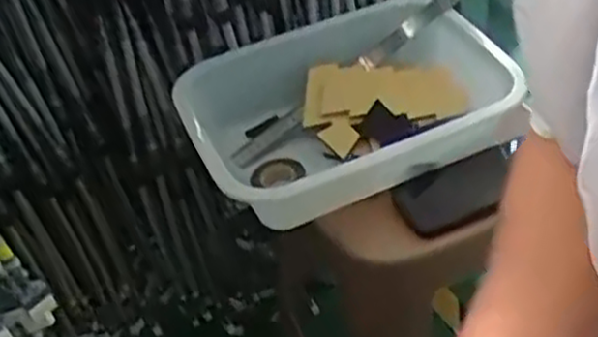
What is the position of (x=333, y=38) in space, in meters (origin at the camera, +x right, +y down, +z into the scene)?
(0.041, -0.152, 0.906)

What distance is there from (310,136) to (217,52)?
144mm

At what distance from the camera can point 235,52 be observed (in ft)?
2.860

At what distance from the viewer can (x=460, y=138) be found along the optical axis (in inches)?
29.78

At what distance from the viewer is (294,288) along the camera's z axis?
48.76 inches

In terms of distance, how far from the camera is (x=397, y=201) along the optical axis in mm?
779

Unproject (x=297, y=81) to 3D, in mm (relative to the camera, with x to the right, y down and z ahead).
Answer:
(-1, -100, 901)

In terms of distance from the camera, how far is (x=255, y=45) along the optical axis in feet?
2.866

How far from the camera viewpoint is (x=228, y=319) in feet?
3.835

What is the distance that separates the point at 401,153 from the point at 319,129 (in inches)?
5.26

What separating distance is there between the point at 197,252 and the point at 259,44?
0.328 metres

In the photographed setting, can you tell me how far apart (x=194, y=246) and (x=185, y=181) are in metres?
0.151

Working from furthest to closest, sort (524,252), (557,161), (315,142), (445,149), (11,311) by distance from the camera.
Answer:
(315,142) → (445,149) → (11,311) → (557,161) → (524,252)

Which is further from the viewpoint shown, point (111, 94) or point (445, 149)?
point (111, 94)

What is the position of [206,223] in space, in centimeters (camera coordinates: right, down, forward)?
(-12.1, 7.3, 103.1)

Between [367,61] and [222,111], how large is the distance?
0.561ft

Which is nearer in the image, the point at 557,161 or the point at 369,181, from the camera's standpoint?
the point at 557,161

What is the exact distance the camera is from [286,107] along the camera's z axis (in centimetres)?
88.8

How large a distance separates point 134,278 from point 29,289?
21.16 inches

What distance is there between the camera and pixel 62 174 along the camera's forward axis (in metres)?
0.976

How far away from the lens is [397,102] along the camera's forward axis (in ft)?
2.709

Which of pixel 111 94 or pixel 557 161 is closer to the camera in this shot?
pixel 557 161

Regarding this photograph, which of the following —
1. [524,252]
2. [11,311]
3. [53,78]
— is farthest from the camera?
[53,78]
